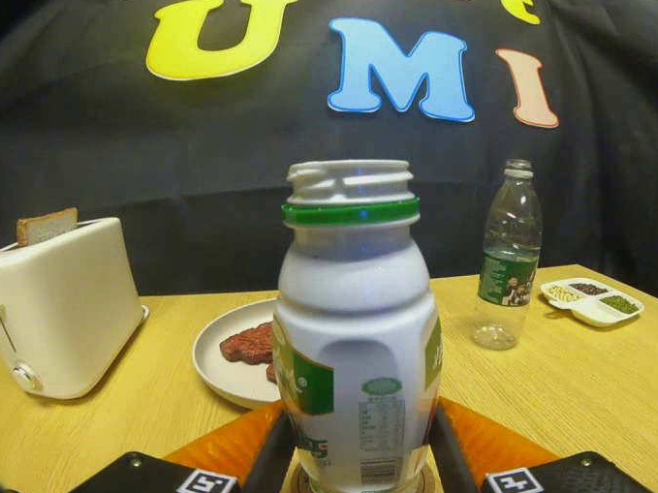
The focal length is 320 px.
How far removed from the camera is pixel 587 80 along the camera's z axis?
1.917 feet

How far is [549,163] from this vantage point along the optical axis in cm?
64.6

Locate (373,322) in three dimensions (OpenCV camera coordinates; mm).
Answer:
(11, 23, 80)

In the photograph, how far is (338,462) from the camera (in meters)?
0.091

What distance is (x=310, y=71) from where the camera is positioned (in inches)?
19.88

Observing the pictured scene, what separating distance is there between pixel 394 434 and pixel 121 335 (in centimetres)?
33.0

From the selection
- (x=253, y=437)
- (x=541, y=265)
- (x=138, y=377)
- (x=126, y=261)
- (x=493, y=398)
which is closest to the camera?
(x=253, y=437)

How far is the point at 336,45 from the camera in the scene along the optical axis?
0.499 m

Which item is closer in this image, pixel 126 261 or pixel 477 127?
pixel 126 261

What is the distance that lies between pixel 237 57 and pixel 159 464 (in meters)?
0.634

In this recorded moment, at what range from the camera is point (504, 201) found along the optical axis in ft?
0.890

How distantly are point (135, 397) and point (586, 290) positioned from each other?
24.34 inches

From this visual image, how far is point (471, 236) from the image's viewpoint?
644 mm

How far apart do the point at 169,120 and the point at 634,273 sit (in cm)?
116.6

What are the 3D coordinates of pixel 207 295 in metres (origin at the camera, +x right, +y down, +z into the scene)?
(-0.194, 0.085, 0.473)

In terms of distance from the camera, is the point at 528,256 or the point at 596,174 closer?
the point at 528,256

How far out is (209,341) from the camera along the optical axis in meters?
0.295

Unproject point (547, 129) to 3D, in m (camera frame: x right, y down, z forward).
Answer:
(0.540, -0.370, 0.625)

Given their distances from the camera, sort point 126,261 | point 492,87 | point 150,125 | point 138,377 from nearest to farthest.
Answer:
point 138,377 → point 126,261 → point 150,125 → point 492,87

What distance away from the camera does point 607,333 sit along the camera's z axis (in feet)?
0.872

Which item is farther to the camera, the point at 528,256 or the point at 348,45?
the point at 348,45

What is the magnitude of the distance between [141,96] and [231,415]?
0.594 metres

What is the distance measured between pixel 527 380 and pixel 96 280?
42.6cm
